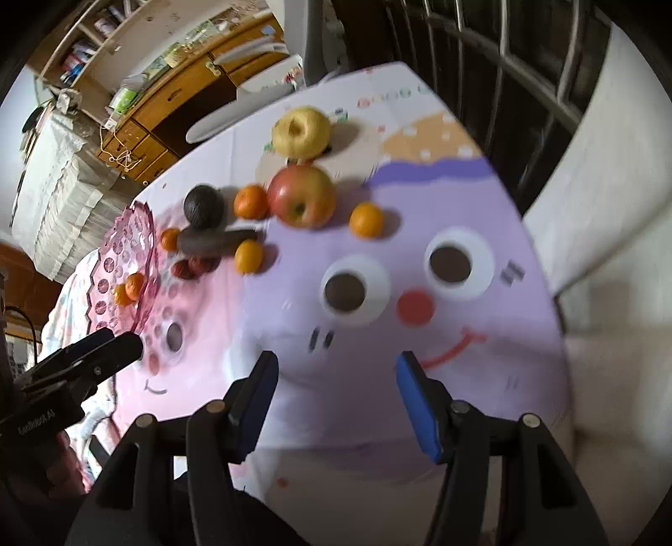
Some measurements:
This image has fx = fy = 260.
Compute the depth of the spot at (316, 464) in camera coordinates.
20.6 cm from the camera.
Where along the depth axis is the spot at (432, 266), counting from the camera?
The depth is 21.8 cm.
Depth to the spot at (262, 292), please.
Close to 26.4 cm.
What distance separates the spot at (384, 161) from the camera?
The depth is 25.9 cm.
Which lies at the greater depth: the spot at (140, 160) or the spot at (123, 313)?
The spot at (140, 160) is the more distant one.
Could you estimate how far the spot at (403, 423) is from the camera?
19.4 cm from the camera.
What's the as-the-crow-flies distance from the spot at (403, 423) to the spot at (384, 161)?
~26.6 cm
